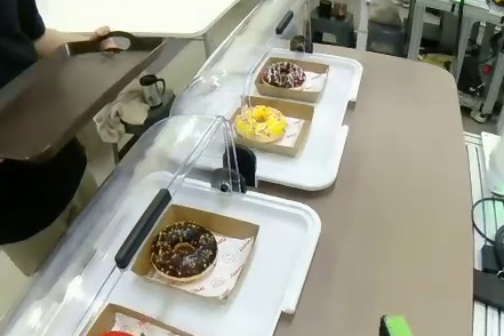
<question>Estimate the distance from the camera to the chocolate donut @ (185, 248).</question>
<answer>566 millimeters.</answer>
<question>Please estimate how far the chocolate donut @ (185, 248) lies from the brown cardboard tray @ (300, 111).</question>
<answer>Straight line: 401 millimeters.</answer>
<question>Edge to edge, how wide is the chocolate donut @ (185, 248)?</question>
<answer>Just about 89 millimeters.</answer>
